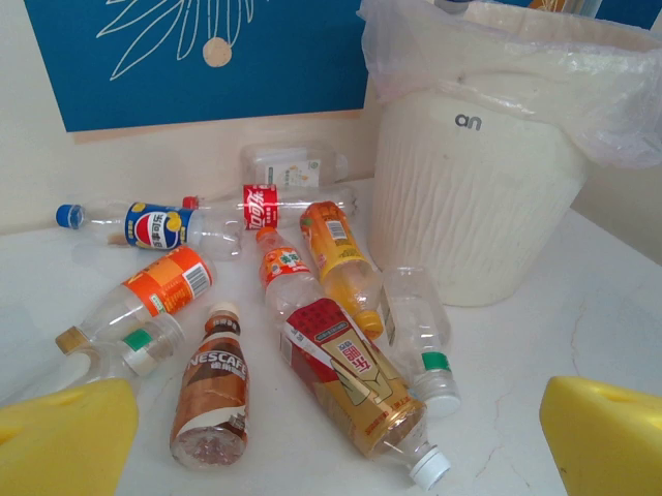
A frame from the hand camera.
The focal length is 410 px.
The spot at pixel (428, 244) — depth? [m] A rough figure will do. 0.45 m.
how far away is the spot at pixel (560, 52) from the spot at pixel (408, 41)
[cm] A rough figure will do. 12 cm.
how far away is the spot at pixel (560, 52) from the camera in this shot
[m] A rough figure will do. 0.30 m.
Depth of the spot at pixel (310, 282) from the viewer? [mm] 438 mm.
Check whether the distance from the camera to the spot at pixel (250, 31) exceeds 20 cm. Yep.
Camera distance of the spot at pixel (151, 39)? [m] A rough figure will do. 0.47 m.
